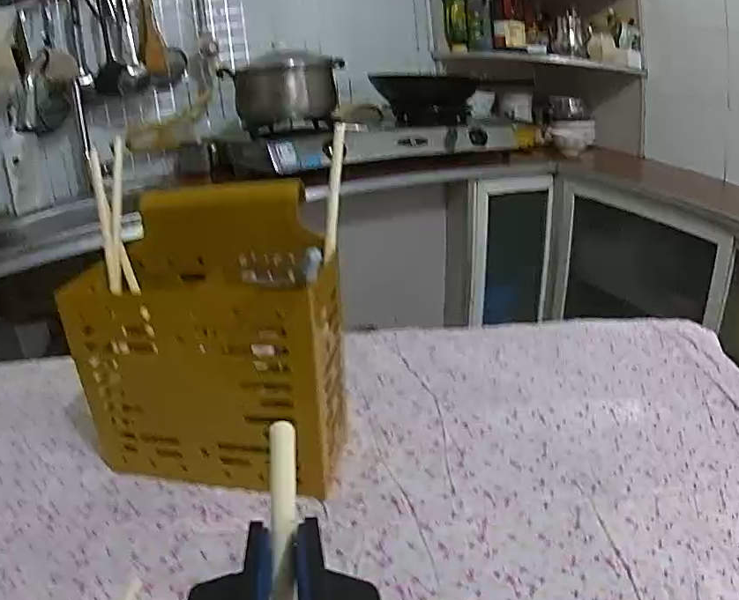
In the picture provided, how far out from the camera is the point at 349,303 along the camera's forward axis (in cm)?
131.5

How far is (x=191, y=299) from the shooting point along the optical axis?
0.264 m

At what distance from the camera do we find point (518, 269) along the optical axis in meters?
1.506

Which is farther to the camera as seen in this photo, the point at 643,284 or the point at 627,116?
the point at 627,116

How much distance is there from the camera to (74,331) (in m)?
0.282

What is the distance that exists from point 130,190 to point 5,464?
1074 mm

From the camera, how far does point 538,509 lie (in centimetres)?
28.5

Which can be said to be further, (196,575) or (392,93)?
(392,93)

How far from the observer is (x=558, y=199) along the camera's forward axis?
1462 mm

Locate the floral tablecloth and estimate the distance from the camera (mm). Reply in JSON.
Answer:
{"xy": [587, 477], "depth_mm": 307}

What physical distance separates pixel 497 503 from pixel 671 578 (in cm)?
11.3

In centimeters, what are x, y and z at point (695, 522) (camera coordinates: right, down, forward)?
(20.2, 12.0, 26.3)

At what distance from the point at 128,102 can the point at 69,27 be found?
28.1 centimetres

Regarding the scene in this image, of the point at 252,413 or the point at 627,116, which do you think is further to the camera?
the point at 627,116

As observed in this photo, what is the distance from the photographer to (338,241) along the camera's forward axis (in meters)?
1.242

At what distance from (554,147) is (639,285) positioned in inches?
23.48

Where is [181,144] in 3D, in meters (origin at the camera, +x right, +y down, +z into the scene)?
(-0.509, -0.456, 1.428)

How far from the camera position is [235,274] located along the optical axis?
33.7 cm
